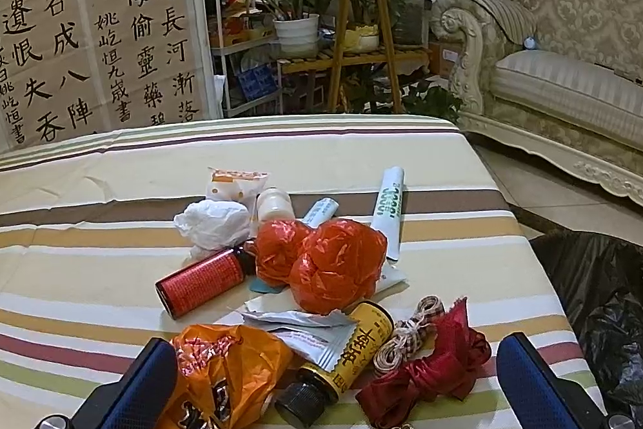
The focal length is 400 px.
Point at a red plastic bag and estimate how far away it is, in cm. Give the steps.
Position in the image: (335, 271)
Opposite edges: (319, 313), (355, 222)
Size in pixels = sqrt((355 - 319)^2 + (313 - 222)^2) = 98 px
Physical size ≈ 4.8 cm
Distance = focal length * physical size / size in pixels = 400 * 4.8 / 98 = 19.6 cm
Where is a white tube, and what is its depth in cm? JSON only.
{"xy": [389, 202], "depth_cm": 28.4}
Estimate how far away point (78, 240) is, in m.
0.278
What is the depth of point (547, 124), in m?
1.389
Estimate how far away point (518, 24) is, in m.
1.530
